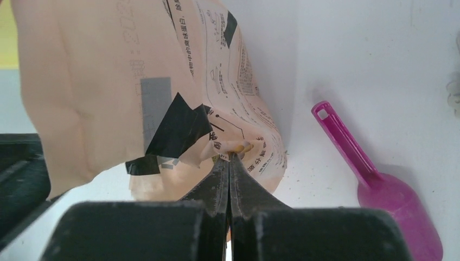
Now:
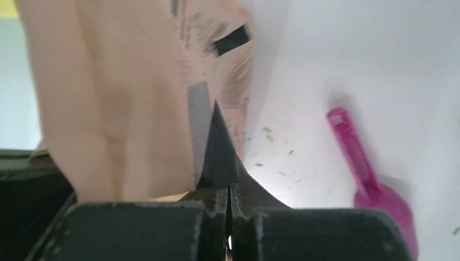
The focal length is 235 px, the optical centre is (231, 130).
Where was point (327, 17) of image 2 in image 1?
[299, 28]
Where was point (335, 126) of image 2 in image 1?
[322, 121]
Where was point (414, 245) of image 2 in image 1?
[435, 237]
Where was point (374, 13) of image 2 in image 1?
[340, 18]
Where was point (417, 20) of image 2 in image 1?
[380, 18]
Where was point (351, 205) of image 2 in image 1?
[355, 200]
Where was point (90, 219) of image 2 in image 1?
on the gripper
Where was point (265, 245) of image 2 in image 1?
on the gripper
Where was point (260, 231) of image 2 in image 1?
on the gripper
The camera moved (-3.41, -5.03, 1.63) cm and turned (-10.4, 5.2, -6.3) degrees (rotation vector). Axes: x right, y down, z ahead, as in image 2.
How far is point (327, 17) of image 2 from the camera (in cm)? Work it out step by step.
Match in image 1: (299, 28)
Lens distortion: small
Without the rotation = (299, 28) rotated by (10.4, -5.2, 6.3) degrees = (296, -16)
Parallax in y = -16 - 17 = -33 px
Pixels from centre = -16 - 130 = -146 px
Depth = (focal length · move down - pixels from centre · move ahead) / parallax = (235 · (-5.03) - (-146) · 1.63) / (-33) = (-1182.05 - (-237.98)) / (-33) = -944.07 / (-33) = 28.6 cm
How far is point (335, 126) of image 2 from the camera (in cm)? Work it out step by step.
Match in image 1: (322, 121)
Lens distortion: small
Without the rotation = (322, 121) rotated by (10.4, -5.2, 6.3) degrees = (303, 87)
Parallax in y = 87 - 126 = -39 px
Pixels from centre = 87 - 130 = -43 px
Depth = (focal length · move down - pixels from centre · move ahead) / parallax = (235 · (-5.03) - (-43) · 1.63) / (-39) = (-1182.05 - (-70.09)) / (-39) = -1111.96 / (-39) = 28.5 cm
